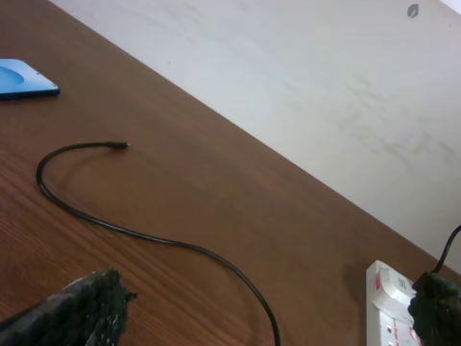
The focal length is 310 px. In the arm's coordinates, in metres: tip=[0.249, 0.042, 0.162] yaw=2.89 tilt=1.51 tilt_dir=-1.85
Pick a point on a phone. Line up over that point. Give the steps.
Phone: pixel (4, 80)
Spot straight below the gripper: below the picture
Gap right in the picture ≈ -0.278 m
Gap up in the picture ≈ 0.300 m
Picture right, in the arm's axes = (cos(yaw), sin(yaw)) = (cos(2.89), sin(2.89)) = (-0.969, 0.249)
Picture up, in the arm's axes = (-sin(yaw), cos(yaw)) = (-0.249, -0.969)
Move = gap right · picture right + gap up · picture up = -0.278 · (-0.969, 0.249) + 0.300 · (-0.249, -0.969) = (0.195, -0.360) m
Goal = tip + move = (0.249, 0.042) + (0.195, -0.360) = (0.444, -0.318) m
Distance to move = √(0.195² + (-0.360)²) = 0.409 m
Already lined up (within 0.02 m)? 0.409 ≥ 0.02, so no
